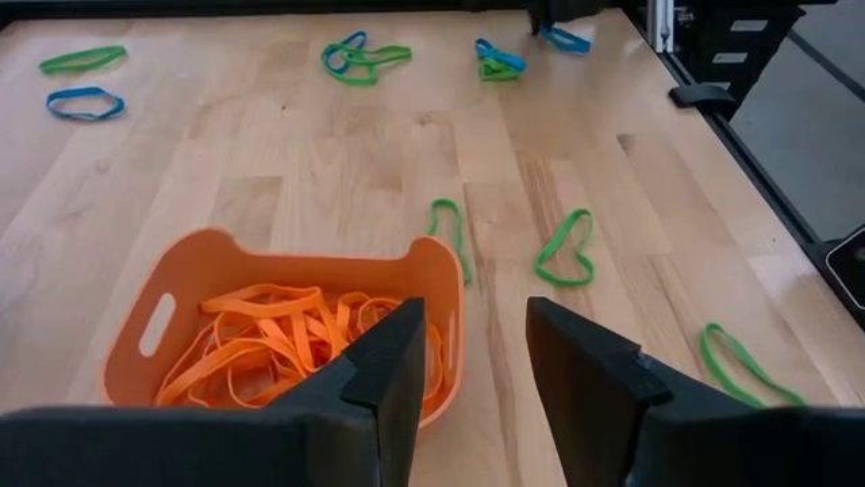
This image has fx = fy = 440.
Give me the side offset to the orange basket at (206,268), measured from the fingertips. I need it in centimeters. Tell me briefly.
Close to 13.8 centimetres to the left.

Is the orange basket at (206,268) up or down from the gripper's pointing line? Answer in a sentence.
Shift down.

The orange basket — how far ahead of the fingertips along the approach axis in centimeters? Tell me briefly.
Around 12.5 centimetres forward.

